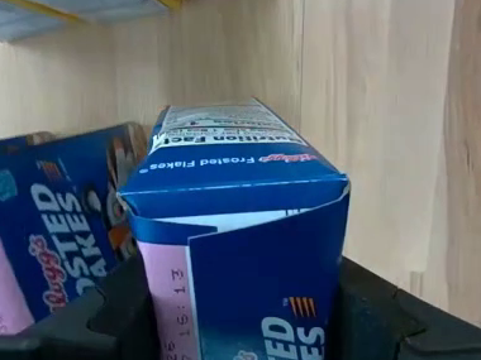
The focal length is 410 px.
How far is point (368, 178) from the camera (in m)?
0.331
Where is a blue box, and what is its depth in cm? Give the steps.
Location: (236, 193)
Opposite edges: (142, 253), (339, 253)
Apparent size = 339 - 142 = 197 px
Real size ≈ 3.4 cm
Depth = focal length * real size / apparent size = 410 * 3.4 / 197 = 7.1 cm
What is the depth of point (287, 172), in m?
0.070
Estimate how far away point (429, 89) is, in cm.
30.9
